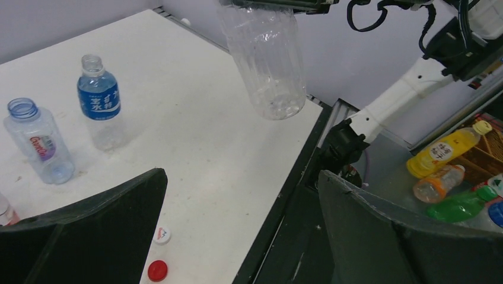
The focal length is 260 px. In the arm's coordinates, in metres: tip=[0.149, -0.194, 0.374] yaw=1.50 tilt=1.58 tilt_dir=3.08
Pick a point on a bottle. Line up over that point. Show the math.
Bottle: pixel (30, 124)
Going straight down, the gripper lands: below the picture
Gap right in the picture ≈ -0.249 m
Gap up in the picture ≈ 0.161 m
Picture right, in the arm's axes = (cos(yaw), sin(yaw)) = (cos(1.50), sin(1.50)) = (0.071, 0.997)
Picture up, in the arm's axes = (-sin(yaw), cos(yaw)) = (-0.997, 0.071)
Move = gap right × picture right + gap up × picture up = -0.249 × (0.071, 0.997) + 0.161 × (-0.997, 0.071) = (-0.178, -0.237) m
Goal = tip + move = (0.149, -0.194) + (-0.178, -0.237) = (-0.029, -0.431) m
Length of the move = √((-0.178)² + (-0.237)²) = 0.296 m
Lined up before moving (within 0.02 m)? 0.296 ≥ 0.02, so no
